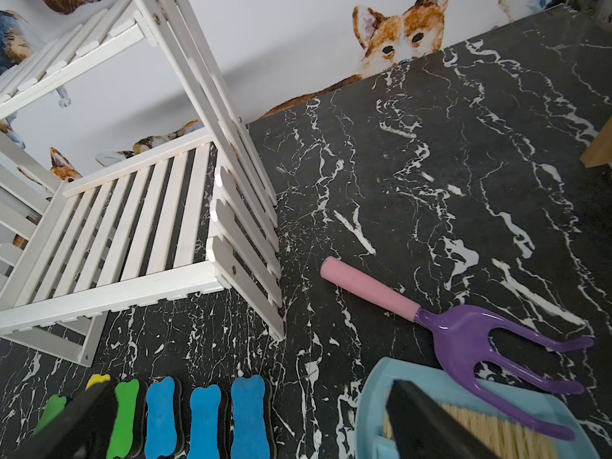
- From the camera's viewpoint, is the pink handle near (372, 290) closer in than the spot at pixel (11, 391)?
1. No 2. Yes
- 2
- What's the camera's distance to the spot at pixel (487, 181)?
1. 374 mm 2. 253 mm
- 1
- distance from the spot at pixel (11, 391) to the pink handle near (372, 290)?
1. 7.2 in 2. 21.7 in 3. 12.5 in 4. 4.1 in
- 2
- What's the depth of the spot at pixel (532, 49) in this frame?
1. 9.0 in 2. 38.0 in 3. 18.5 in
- 3
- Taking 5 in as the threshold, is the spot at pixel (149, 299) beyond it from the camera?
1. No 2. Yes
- 2
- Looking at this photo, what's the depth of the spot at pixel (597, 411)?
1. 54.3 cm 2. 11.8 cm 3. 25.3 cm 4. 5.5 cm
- 3
